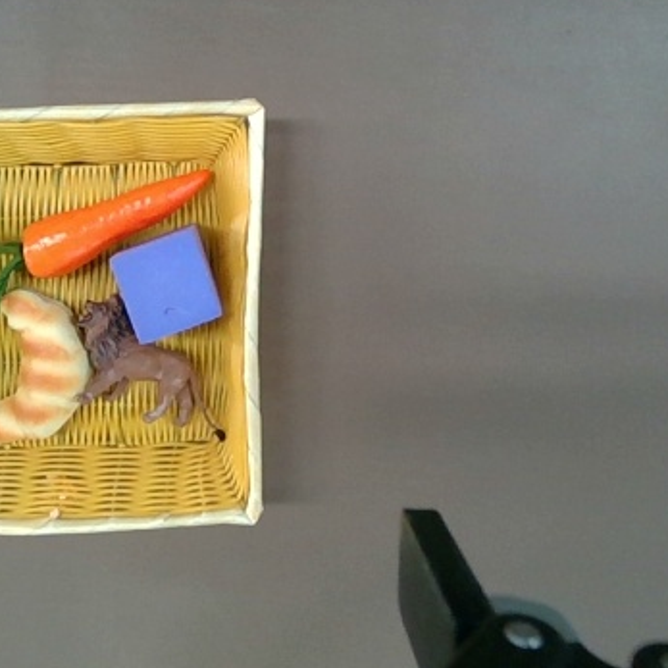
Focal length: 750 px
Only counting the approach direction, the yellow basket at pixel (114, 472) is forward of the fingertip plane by 380 mm.
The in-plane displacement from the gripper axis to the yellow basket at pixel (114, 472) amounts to 78 mm left and 148 mm down.
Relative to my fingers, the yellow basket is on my left.
